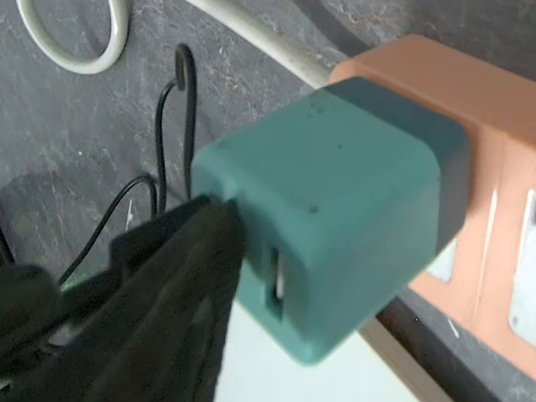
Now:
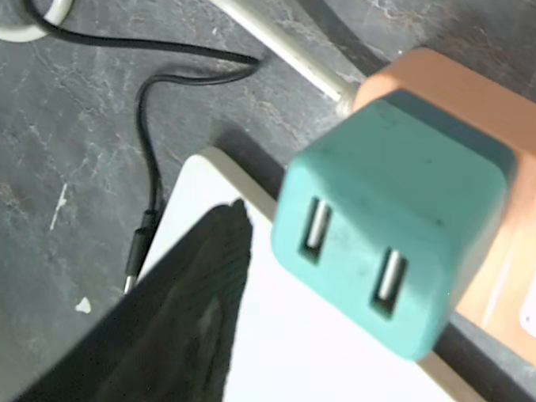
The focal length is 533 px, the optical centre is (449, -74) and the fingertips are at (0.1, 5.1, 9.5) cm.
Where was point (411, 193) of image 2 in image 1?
[298, 181]
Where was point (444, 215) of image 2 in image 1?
[322, 201]
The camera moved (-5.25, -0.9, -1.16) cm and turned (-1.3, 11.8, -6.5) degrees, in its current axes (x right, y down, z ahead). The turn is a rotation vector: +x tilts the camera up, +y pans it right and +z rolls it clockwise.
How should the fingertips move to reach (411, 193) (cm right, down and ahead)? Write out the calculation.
Match in image 1: (298, 181)
Lens distortion: small
Without the rotation = (298, 181) rotated by (1.3, -11.8, 6.5) degrees = (142, 162)
Shift in x = 142 − 411 = -269 px
Pixels from centre = 142 − 449 = -307 px
Depth = (focal length × move right − pixels from centre × move ahead) ÷ shift = (533 × (-5.25) − (-307) × (-1.16)) ÷ (-269) = (-2798.25 − 356.12) ÷ (-269) = -3154.37 ÷ (-269) = 11.7 cm
Right of the camera ≈ -0.8 cm
Down from the camera ≈ 5.5 cm
Offset = (right, down, depth) − fingertips = (-0.8, 5.5, 11.7) − (0.1, 5.1, 9.5) = (-0.9, 0.4, 2.2) cm
If I closed now, would that point be between the fingertips? no
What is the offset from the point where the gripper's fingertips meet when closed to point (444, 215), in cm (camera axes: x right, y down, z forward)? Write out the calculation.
Match in image 1: (322, 201)
Lens distortion: small
Without the rotation = (322, 201) rotated by (1.3, -11.8, 6.5) degrees = (168, 184)
Shift in x = 168 − 444 = -276 px
Pixels from centre = 168 − 449 = -281 px
Depth = (focal length × move right − pixels from centre × move ahead) ÷ shift = (533 × (-5.25) − (-281) × (-1.16)) ÷ (-276) = (-2798.25 − 325.96) ÷ (-276) = -3124.21 ÷ (-276) = 11.3 cm
Right of the camera ≈ -0.1 cm
Down from the camera ≈ 5.7 cm
Offset = (right, down, depth) − fingertips = (-0.1, 5.7, 11.3) − (0.1, 5.1, 9.5) = (-0.2, 0.6, 1.8) cm
If I closed now, would that point be between the fingertips? maybe
